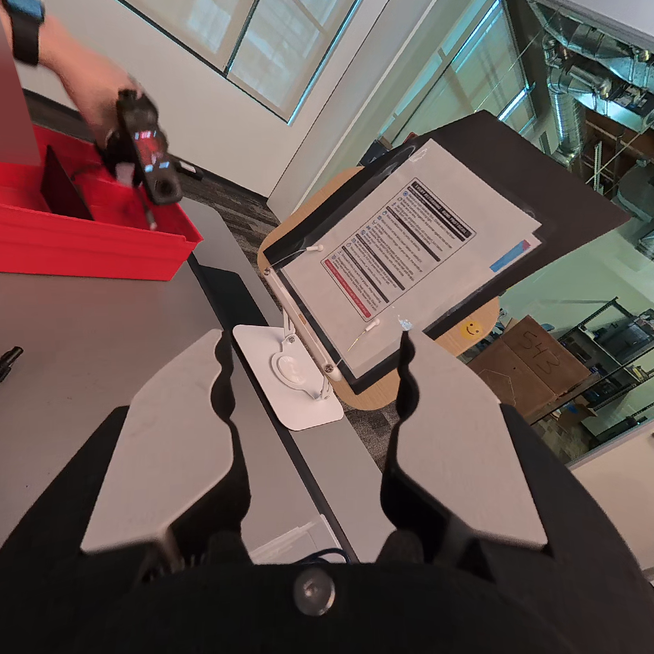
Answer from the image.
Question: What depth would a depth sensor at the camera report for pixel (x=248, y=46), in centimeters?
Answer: 280.0 cm.

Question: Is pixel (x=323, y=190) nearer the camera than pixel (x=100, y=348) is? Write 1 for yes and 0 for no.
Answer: 0

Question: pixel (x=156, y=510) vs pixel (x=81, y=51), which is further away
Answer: Pixel (x=81, y=51).

